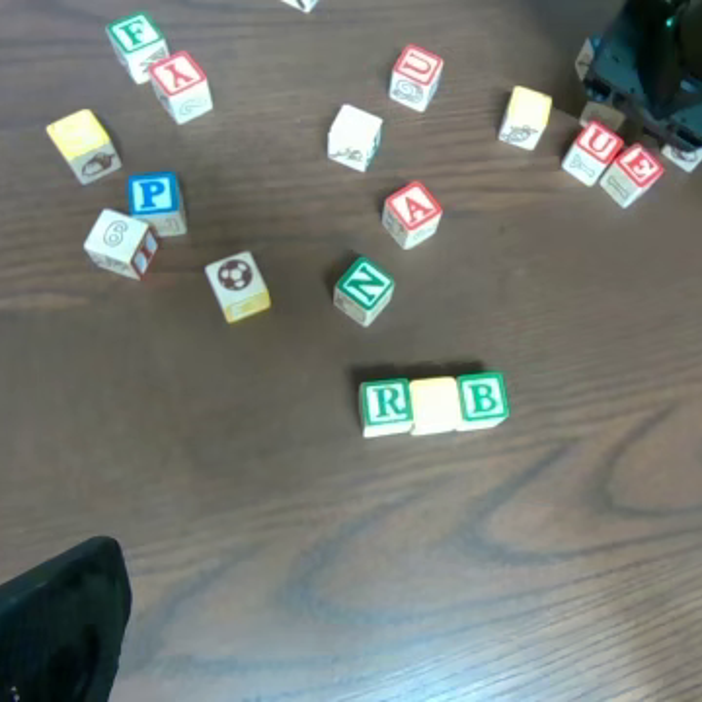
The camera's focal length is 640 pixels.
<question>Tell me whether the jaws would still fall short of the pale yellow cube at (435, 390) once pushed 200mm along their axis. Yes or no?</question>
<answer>yes</answer>
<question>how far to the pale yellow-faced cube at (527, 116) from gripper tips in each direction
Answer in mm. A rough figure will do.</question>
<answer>right by 73mm, up by 23mm, forward by 431mm</answer>
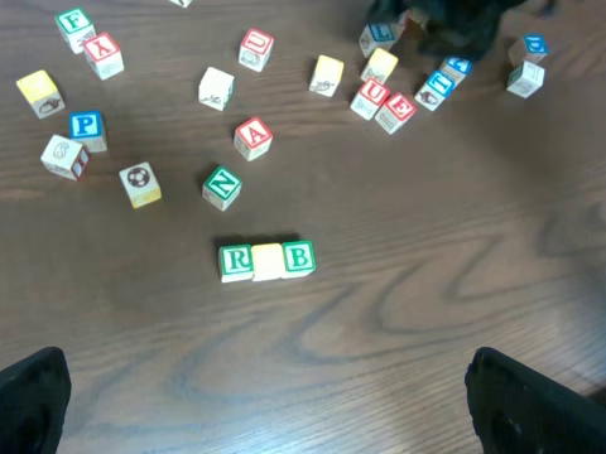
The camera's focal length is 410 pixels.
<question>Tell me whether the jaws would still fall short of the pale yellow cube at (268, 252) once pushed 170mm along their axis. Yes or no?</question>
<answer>yes</answer>
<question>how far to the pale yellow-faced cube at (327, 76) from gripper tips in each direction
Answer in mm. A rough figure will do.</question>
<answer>right by 73mm, up by 21mm, forward by 429mm</answer>
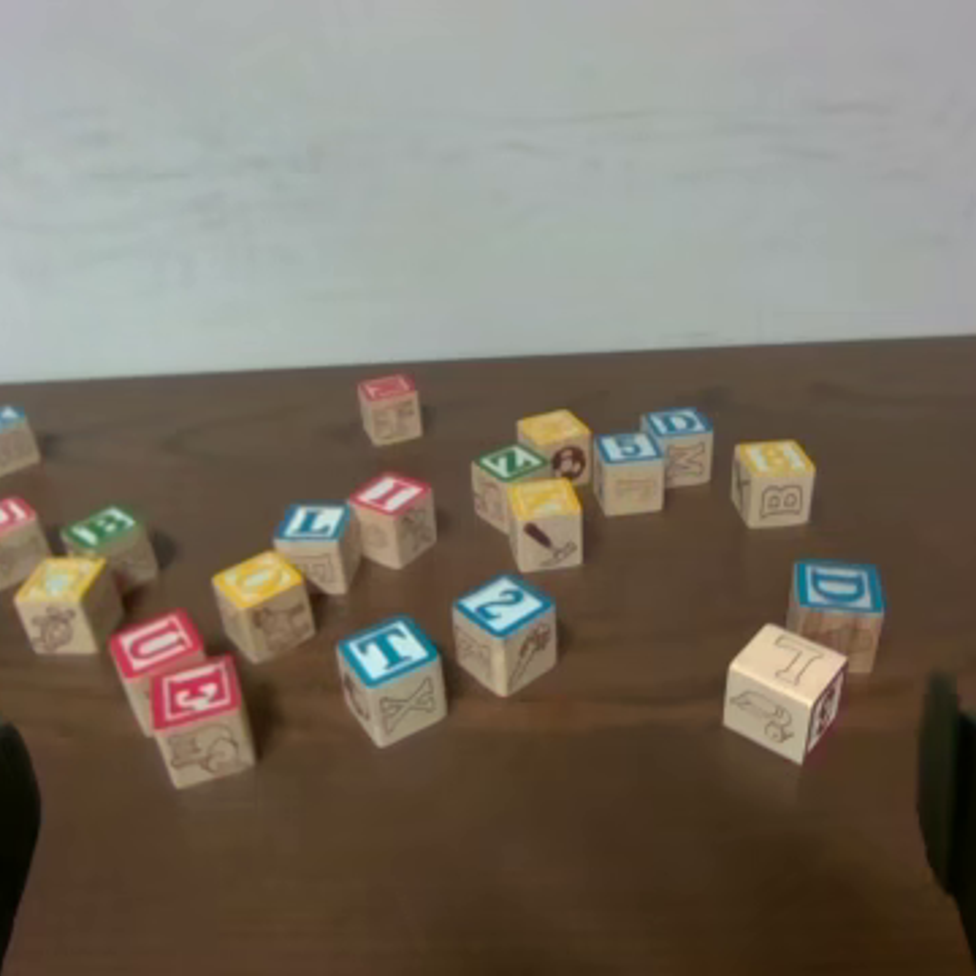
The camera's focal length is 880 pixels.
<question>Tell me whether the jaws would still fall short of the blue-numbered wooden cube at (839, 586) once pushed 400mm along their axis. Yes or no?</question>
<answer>no</answer>
